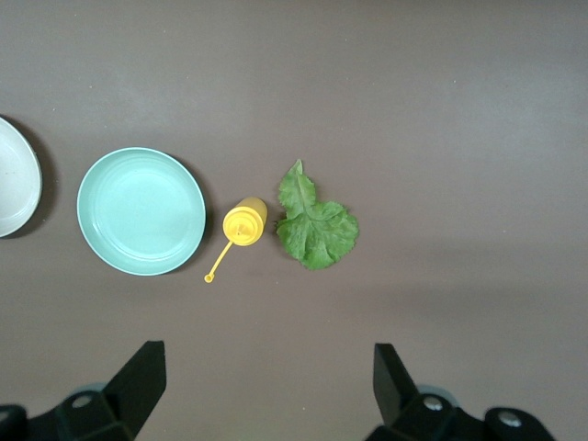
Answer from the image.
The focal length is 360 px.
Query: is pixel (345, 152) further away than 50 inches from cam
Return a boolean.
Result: false
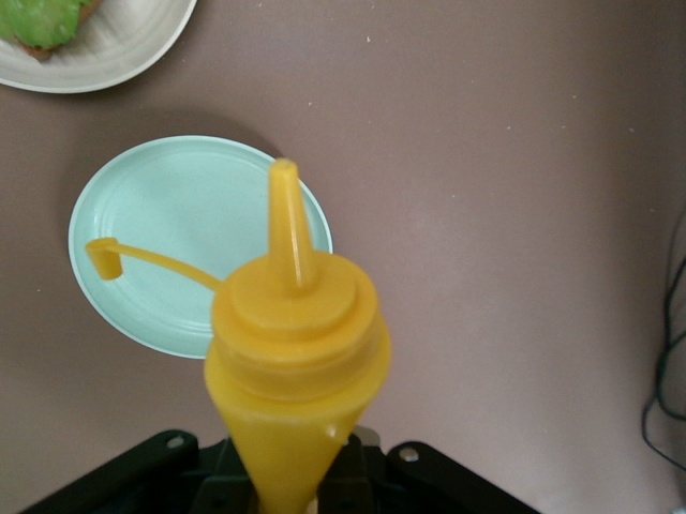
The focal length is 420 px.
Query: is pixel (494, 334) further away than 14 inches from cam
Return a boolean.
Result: true
